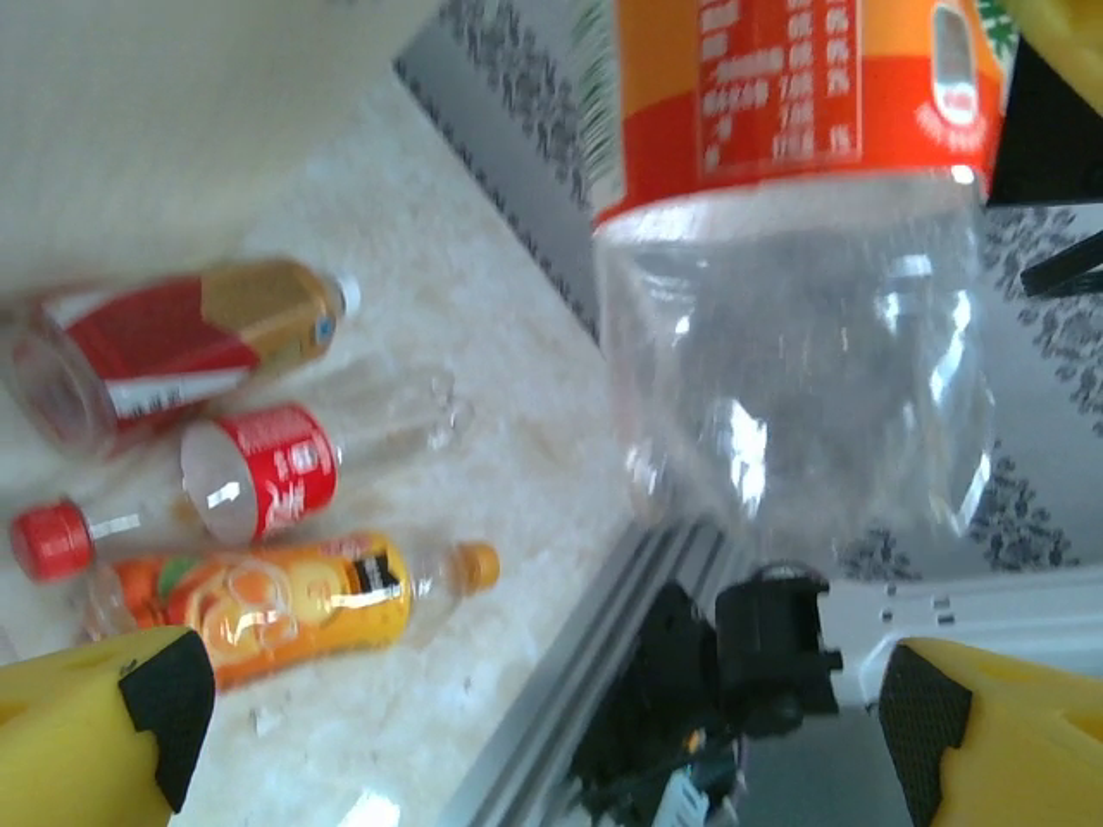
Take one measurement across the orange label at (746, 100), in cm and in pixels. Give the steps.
Actual span ~ 5.3 cm
Edges: (582, 112), (1006, 83)
Span in pixels = sqrt((1006 - 582)**2 + (112 - 83)**2) = 425 px
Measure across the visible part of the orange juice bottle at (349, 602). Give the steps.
Actual span ~ 20.0 cm
Edges: (91, 633), (491, 585)
Span in pixels = sqrt((491 - 91)**2 + (633 - 585)**2) = 403 px
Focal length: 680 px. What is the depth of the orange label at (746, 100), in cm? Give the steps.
Depth = focal length * actual span / span in pixels = 680 * 5.3 / 425 = 8.5 cm
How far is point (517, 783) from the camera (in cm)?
39.6
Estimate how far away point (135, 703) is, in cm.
7.8
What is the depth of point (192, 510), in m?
0.301
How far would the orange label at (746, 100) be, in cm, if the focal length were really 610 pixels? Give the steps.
Depth = focal length * actual span / span in pixels = 610 * 5.3 / 425 = 7.6 cm
